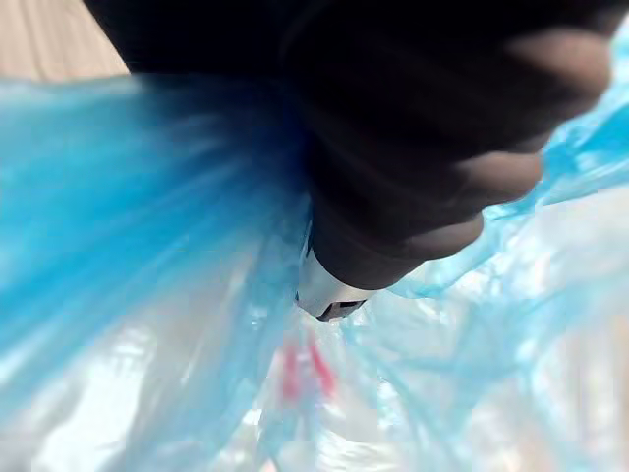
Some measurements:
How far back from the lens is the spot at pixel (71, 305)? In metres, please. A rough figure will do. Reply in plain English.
The spot at pixel (71, 305) sits 0.15 metres from the camera.

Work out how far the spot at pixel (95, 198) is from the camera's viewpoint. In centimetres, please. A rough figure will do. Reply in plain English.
From the viewpoint of this photo, the spot at pixel (95, 198) is 13 centimetres away.

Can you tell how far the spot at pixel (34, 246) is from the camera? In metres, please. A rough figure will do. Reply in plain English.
Relative to the camera, the spot at pixel (34, 246) sits at a depth of 0.13 metres.

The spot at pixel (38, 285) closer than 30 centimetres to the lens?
yes

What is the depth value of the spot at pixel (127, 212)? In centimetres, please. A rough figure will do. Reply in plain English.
The spot at pixel (127, 212) sits 14 centimetres from the camera.

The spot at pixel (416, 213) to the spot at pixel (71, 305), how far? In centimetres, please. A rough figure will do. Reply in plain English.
Straight-line distance, the spot at pixel (416, 213) to the spot at pixel (71, 305): 17 centimetres.

